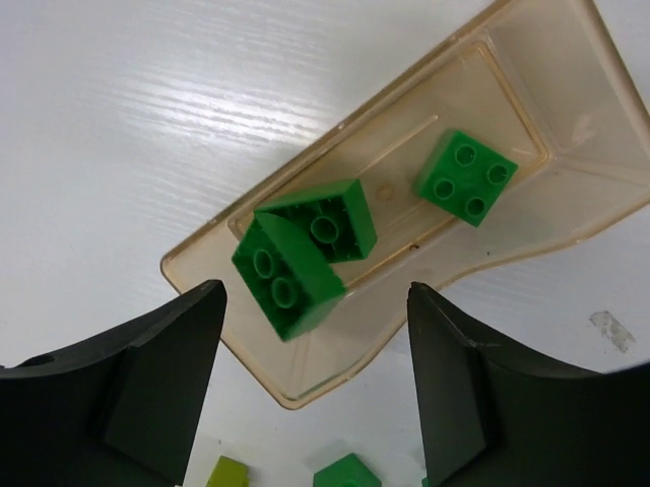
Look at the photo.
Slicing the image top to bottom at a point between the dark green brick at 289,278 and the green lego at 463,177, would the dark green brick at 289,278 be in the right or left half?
left
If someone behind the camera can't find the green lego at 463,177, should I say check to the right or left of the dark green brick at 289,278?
right
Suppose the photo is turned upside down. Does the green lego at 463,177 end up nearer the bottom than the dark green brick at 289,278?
yes
